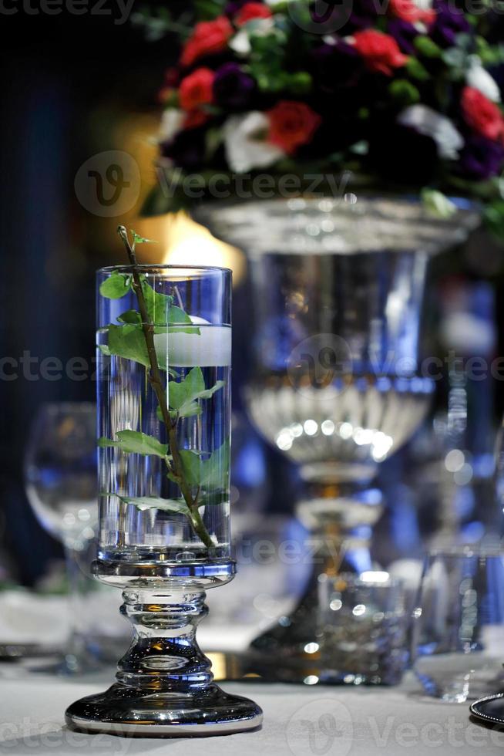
### Depth of the wine glass seen at 66,501 from the viewer?
1.66 m

### Depth of the floating white candle from the viewer?
1.21 m

### Depth of the silver pedestal base seen at 163,713 from the viewer?
1.19 m

### Depth of the footed crystal stand seen at 334,371 from the viewer?
1.70 m

### Depth of the ivy branch from the viewer?
1.20 m

### Depth of pixel 380,399 from the viewer?
1.70 m

### the depth at pixel 186,167?
1.76 m

